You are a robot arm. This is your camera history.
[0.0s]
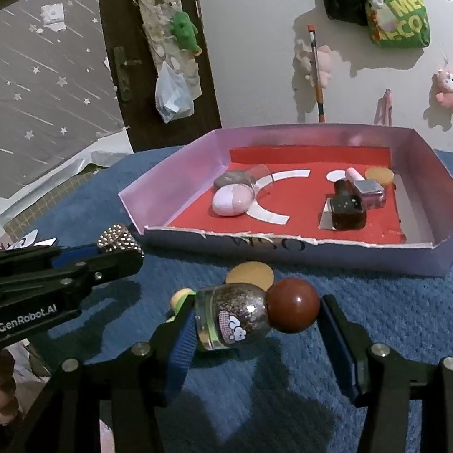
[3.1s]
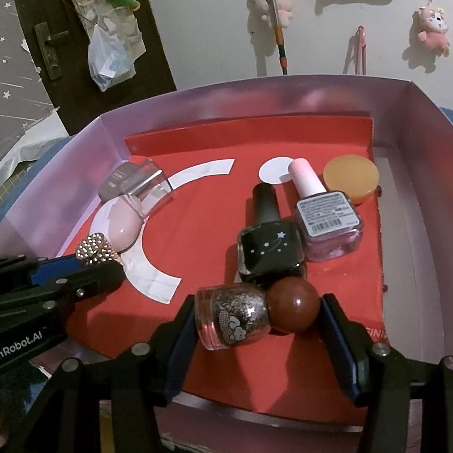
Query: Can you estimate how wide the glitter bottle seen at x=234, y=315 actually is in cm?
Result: 3.1
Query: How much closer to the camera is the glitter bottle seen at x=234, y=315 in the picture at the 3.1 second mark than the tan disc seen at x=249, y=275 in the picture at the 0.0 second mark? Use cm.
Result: 9.4
